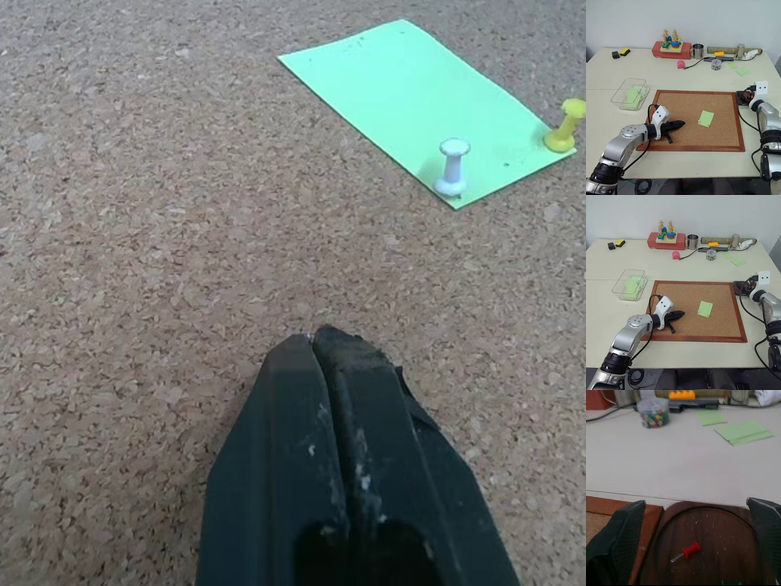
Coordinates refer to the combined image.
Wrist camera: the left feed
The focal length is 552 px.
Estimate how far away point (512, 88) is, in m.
0.170
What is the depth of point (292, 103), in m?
0.151
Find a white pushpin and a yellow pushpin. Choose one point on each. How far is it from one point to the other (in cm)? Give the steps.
White pushpin: pixel (451, 165), depth ≈ 13.0 cm
Yellow pushpin: pixel (568, 124), depth ≈ 14.5 cm
Offset across the image ≈ 4.0 cm
Depth offset = 14.5 − 13.0 = 1.5 cm
Total distance = √(offset across the image² + depth offset²) = √(4.0² + 1.5²) = 4.3 cm
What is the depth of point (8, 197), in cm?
12.0
